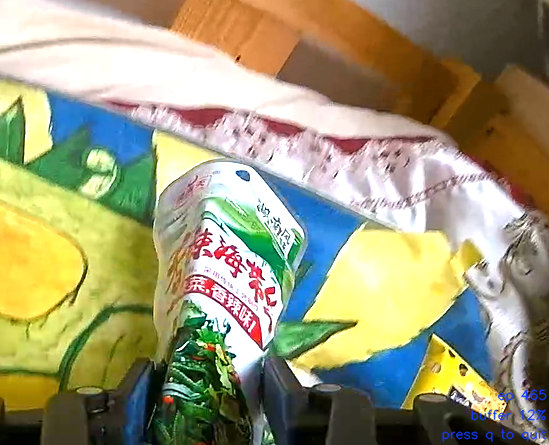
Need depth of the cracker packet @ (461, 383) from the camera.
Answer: 192 millimeters.
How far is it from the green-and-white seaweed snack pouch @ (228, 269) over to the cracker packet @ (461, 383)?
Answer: 116 millimeters.
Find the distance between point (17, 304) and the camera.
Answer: 202 millimeters.
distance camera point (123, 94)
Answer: 329 millimeters.
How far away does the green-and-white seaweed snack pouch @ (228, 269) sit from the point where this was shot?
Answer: 165 millimeters.
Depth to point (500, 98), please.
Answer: 547 millimeters.
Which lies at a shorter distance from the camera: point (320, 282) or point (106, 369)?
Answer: Point (106, 369).
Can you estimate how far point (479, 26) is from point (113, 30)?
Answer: 471 millimeters.
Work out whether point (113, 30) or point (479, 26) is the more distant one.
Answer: Point (479, 26).
